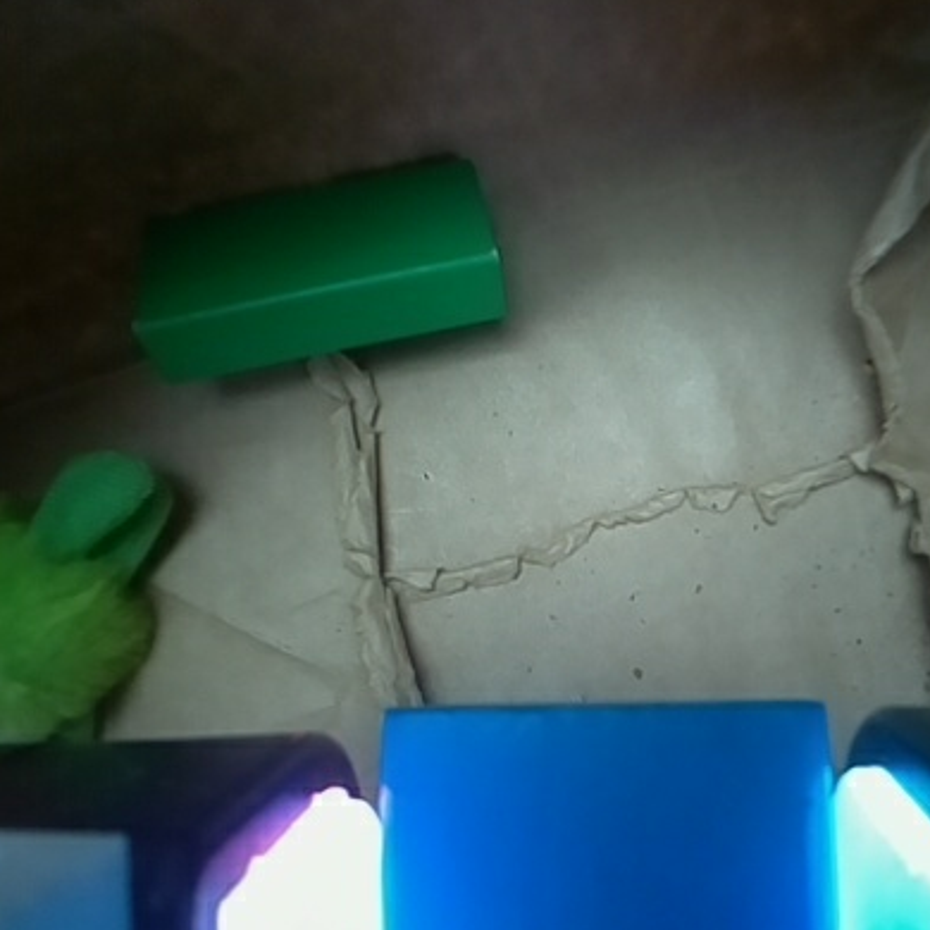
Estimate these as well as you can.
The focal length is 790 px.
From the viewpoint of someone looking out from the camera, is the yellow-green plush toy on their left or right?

left

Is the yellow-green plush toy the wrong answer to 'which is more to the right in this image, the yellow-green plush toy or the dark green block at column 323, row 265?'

yes

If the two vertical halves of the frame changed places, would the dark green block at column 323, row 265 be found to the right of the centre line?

yes

